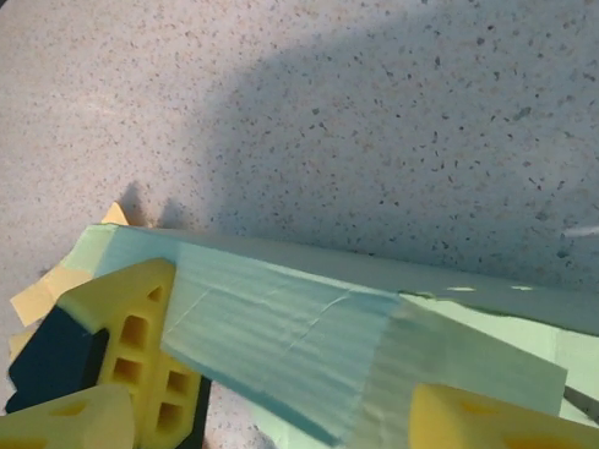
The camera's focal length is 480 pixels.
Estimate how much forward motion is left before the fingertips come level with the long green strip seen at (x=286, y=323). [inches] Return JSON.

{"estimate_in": 1.4}

